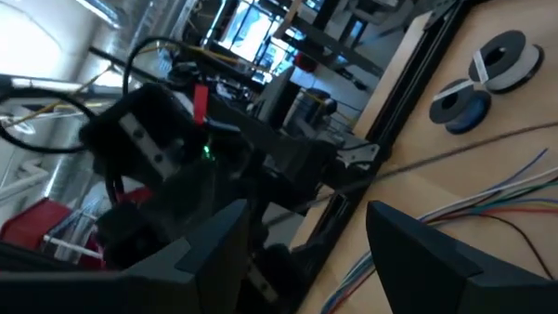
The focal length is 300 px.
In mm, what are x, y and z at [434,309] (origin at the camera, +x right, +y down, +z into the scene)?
(35, 34, 66)

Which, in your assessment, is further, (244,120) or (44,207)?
(44,207)

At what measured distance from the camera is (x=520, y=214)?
0.949 feet

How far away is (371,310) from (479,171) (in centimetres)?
23.2

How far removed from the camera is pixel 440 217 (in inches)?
14.68

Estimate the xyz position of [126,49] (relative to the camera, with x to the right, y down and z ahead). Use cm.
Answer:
(-184.8, -130.0, 362.6)

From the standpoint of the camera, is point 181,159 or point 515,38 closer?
point 181,159

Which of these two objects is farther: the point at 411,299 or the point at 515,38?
the point at 515,38

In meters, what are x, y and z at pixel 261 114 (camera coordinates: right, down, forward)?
(-0.059, -0.140, 1.001)

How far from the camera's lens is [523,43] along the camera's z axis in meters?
0.33

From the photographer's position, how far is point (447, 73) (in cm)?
48.3

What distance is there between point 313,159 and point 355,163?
0.09m

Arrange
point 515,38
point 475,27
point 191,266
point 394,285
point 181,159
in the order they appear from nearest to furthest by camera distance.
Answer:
point 191,266 → point 394,285 → point 181,159 → point 515,38 → point 475,27

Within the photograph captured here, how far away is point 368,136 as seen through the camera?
0.59 meters

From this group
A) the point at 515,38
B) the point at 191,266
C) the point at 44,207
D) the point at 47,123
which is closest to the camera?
the point at 191,266

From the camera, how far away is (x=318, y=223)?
0.61 m

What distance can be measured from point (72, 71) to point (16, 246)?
3.72m

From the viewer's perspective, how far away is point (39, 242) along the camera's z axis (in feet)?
5.52

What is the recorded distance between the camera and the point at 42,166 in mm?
3579

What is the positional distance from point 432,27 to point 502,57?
0.23m

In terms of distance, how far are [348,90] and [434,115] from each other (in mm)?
2481

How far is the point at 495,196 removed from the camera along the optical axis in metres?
0.32

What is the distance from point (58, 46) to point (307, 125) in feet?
9.43
